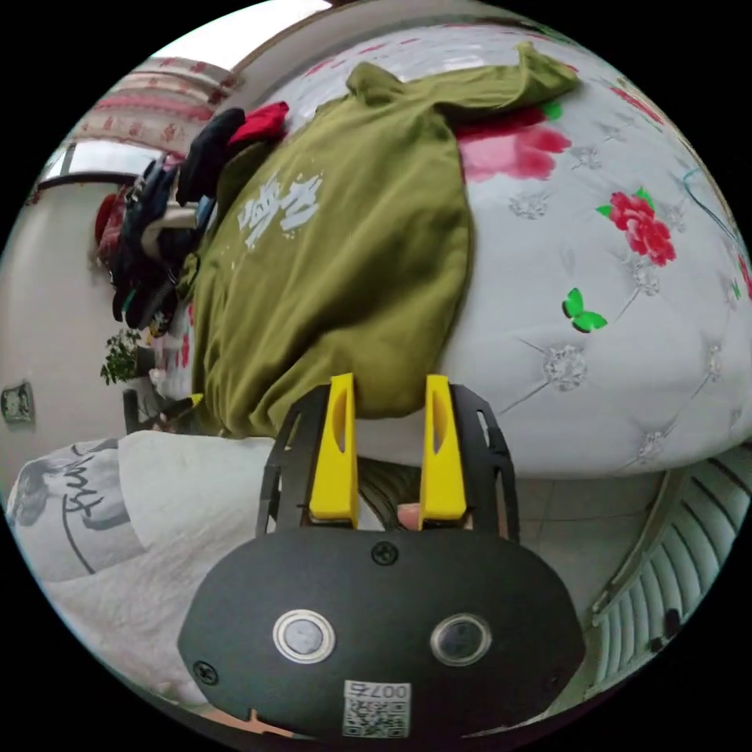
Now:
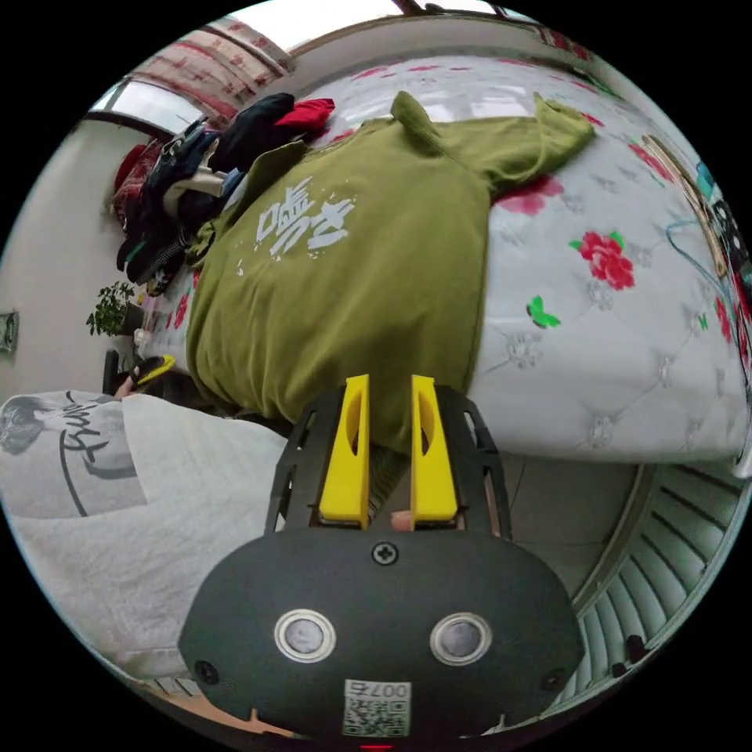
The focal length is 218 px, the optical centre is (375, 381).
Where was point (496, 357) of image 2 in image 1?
[531, 380]
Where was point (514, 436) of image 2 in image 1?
[555, 468]
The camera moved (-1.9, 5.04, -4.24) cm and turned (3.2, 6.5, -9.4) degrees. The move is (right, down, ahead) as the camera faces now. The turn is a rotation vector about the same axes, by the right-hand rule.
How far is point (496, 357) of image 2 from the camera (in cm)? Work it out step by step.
Match in image 1: (531, 380)
Lens distortion: too large to triangulate
Depth: about 20.1 cm
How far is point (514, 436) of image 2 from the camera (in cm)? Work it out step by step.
Match in image 1: (555, 468)
Lens distortion: too large to triangulate
Depth: about 19.8 cm
